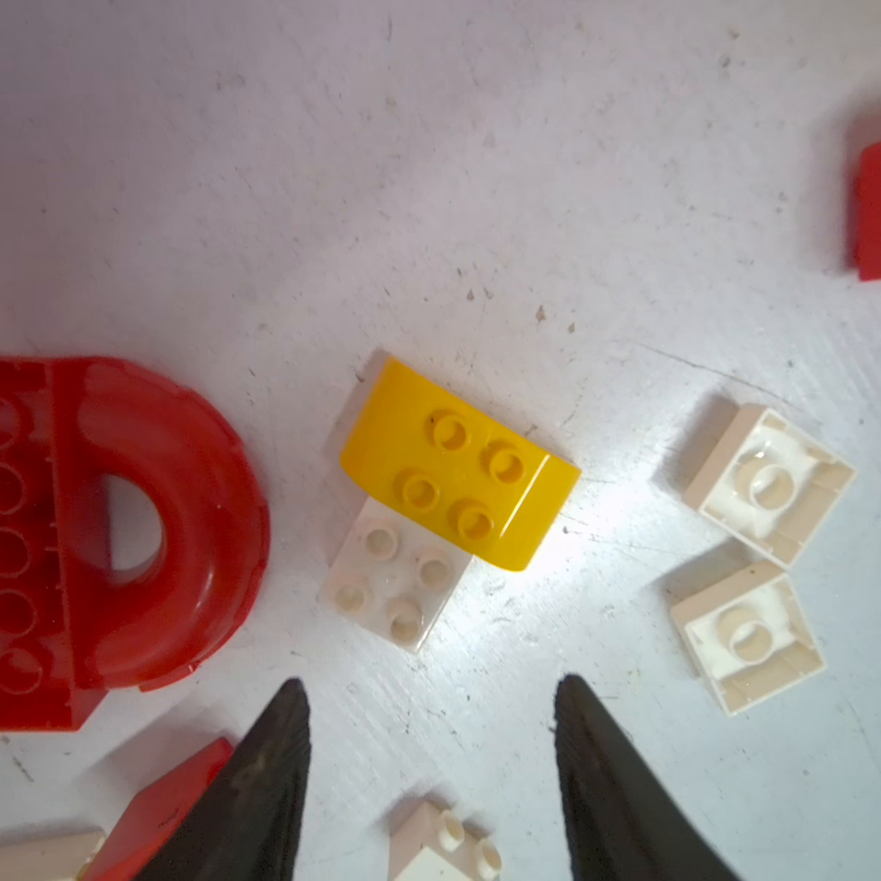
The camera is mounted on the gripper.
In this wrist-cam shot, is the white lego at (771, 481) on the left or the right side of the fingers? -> right
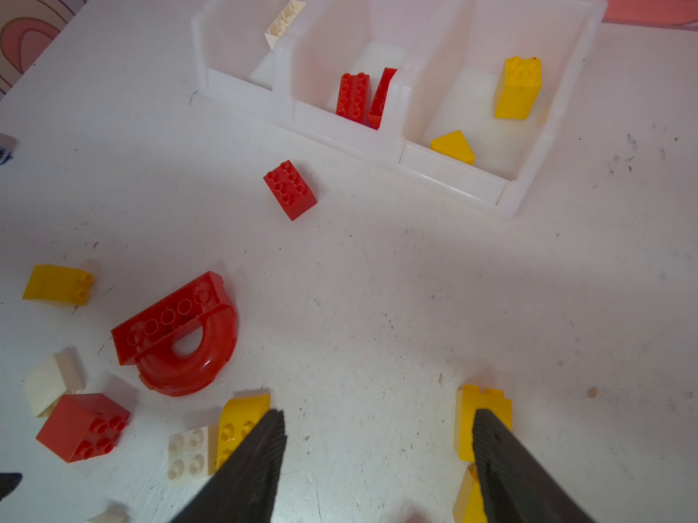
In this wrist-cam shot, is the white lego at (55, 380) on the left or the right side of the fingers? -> left
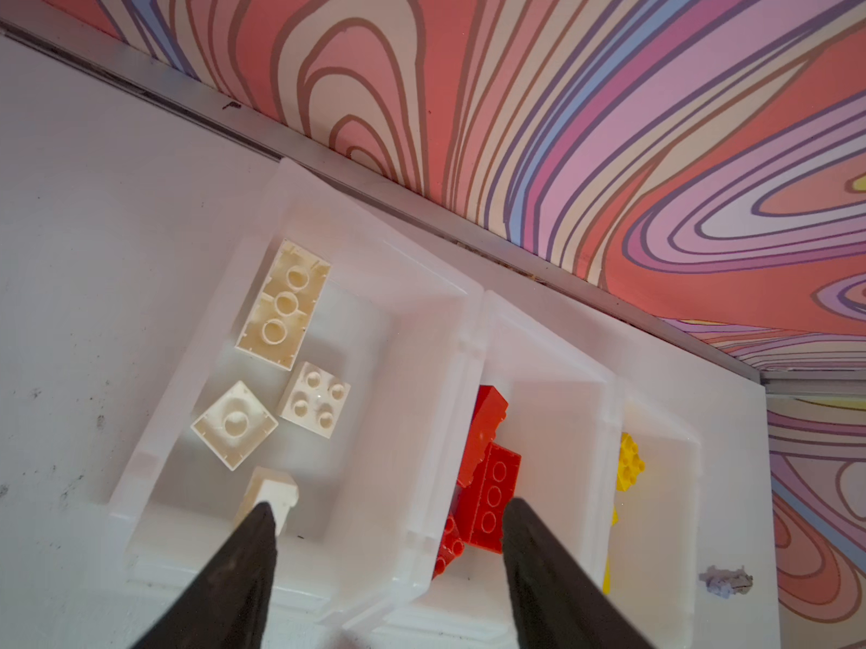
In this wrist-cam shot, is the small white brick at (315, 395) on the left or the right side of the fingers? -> left
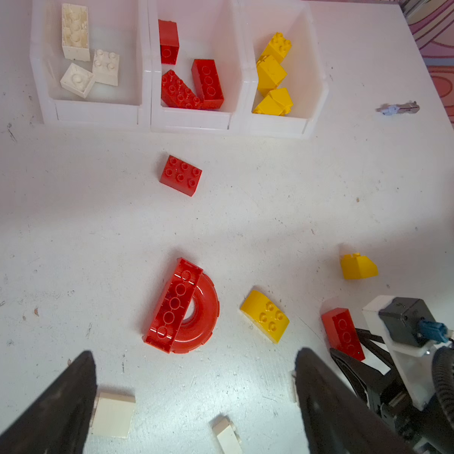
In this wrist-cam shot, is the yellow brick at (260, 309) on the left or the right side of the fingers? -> right
